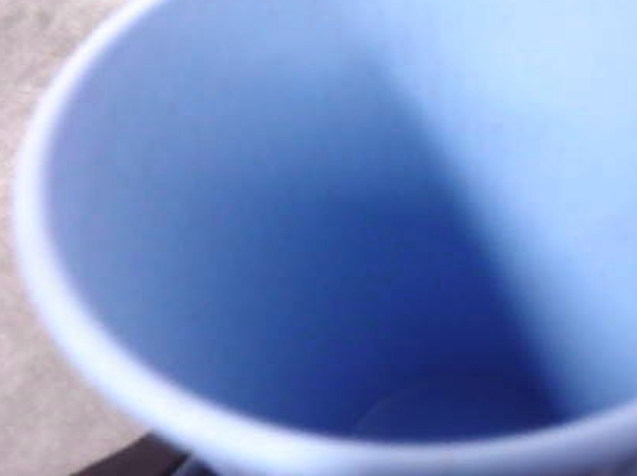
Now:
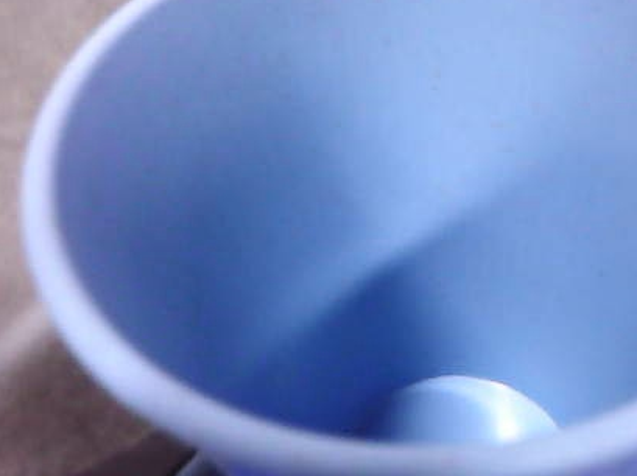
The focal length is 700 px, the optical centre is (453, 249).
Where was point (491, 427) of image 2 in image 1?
moved
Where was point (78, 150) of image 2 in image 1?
moved
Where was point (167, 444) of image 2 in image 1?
on the gripper
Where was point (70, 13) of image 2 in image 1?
out of view
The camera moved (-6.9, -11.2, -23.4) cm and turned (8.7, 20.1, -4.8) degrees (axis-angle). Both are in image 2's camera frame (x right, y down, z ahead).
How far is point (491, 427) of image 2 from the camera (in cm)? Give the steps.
Same point in image 1: it moved, so can't triangulate
Depth by eye ≈ 10.5 cm
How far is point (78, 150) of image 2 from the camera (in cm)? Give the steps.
Same point in image 1: it moved, so can't triangulate
Depth by eye ≈ 7.1 cm
